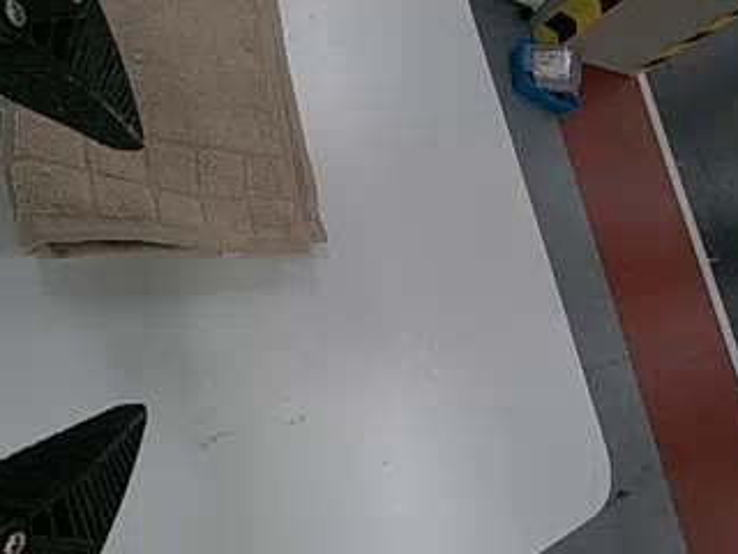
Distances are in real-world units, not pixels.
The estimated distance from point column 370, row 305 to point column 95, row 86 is 21.7 centimetres.
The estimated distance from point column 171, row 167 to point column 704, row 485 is 240.1 centimetres.
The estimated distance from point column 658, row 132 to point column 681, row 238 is 59.4 centimetres.
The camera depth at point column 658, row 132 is 265.6 centimetres.
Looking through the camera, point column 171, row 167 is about 27.6 centimetres away.
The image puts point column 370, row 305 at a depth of 33.1 centimetres.
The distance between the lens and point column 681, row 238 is 247.3 centimetres.
